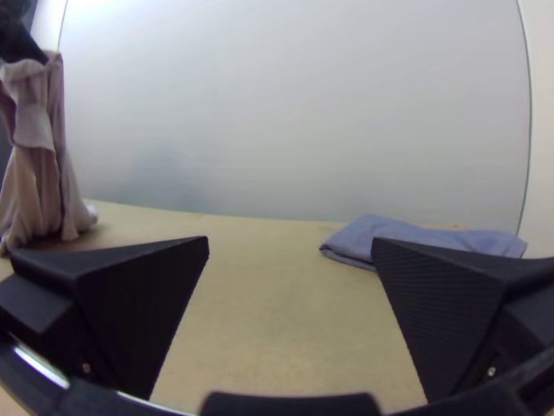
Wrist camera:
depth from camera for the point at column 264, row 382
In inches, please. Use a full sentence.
The camera is separated from the point at column 264, row 382 by 8 inches.

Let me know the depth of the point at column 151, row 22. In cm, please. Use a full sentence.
The range from the camera to the point at column 151, row 22 is 64 centimetres.

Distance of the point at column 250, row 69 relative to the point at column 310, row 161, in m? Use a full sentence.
The estimated distance from the point at column 250, row 69 to the point at column 310, row 161 is 0.29 metres.

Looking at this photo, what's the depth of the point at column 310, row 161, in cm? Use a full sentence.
Measured from the camera, the point at column 310, row 161 is 66 centimetres away.

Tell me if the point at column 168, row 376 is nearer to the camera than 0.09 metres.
no

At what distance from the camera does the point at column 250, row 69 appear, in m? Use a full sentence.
The point at column 250, row 69 lies at roughly 0.62 metres from the camera.

